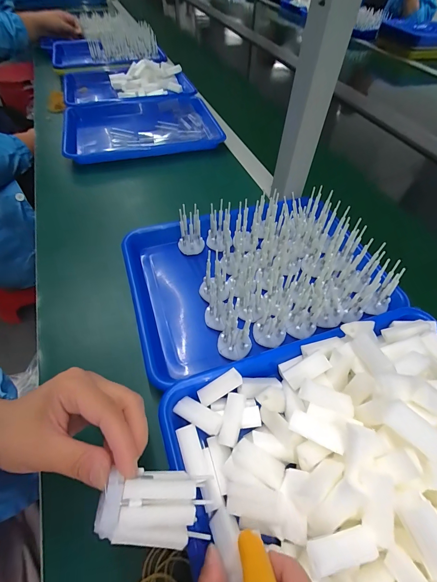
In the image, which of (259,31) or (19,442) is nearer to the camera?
(19,442)

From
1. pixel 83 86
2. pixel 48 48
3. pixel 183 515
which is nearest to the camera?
pixel 183 515

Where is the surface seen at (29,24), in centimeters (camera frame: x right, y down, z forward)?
(-75.8, -107.1, 113.7)

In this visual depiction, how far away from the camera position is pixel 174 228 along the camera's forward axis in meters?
0.429

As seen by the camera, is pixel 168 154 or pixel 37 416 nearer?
pixel 37 416

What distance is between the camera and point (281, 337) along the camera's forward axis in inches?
13.27

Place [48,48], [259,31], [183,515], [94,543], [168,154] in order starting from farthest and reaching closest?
[259,31]
[48,48]
[168,154]
[94,543]
[183,515]

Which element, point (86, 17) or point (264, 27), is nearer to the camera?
point (86, 17)

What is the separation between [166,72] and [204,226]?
68.3 centimetres

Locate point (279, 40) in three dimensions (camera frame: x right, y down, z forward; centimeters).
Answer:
(44.5, -184.3, 208.3)

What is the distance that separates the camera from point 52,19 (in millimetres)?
1050

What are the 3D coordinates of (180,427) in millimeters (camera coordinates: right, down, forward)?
(-35, 125, 259)

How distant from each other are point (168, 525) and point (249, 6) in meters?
2.950

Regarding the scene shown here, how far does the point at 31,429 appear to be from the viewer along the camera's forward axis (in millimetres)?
190

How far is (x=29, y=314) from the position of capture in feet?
3.941

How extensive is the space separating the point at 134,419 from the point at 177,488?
5.3 cm

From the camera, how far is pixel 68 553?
24.0cm

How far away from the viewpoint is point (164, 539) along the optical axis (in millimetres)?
171

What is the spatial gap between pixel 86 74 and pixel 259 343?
0.980 meters

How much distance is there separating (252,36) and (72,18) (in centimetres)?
126.4

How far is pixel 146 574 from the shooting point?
0.722 feet

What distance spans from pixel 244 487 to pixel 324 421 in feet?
0.275

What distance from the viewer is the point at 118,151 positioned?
57.4cm
